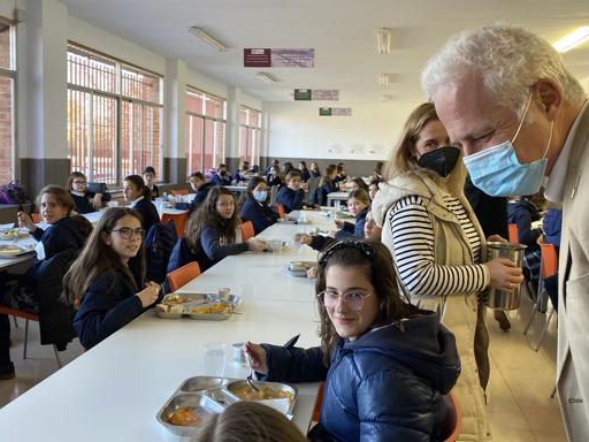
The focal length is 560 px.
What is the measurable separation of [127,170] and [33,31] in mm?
3631

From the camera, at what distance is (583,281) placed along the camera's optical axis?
88 centimetres

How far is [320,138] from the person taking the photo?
2001 cm

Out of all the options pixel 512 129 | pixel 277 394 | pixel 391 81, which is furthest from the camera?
pixel 391 81

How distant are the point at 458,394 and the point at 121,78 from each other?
8847 millimetres

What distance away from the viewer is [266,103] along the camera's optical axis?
65.7 ft

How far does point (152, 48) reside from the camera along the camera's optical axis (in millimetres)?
9902

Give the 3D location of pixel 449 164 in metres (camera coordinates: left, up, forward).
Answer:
(-0.49, 0.18, 1.78)

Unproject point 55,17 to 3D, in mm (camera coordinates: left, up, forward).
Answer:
(2949, 2509, 6762)

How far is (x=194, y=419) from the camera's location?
1.46 meters

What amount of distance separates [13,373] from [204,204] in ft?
5.51

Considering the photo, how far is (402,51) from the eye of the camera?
376 inches

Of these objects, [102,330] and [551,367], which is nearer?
[102,330]

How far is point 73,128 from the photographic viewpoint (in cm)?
812

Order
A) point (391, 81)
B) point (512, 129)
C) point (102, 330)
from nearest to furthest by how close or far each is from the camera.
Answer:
point (512, 129), point (102, 330), point (391, 81)

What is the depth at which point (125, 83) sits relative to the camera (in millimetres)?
9589

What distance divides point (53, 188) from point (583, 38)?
768 cm

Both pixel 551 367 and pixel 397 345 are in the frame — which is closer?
pixel 397 345

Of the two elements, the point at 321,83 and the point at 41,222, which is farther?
the point at 321,83

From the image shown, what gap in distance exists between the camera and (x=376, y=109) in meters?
19.3

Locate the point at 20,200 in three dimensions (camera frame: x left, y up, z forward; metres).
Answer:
(3.28, 0.24, 6.53)

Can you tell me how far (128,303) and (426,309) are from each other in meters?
1.24

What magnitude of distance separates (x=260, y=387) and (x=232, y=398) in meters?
0.12
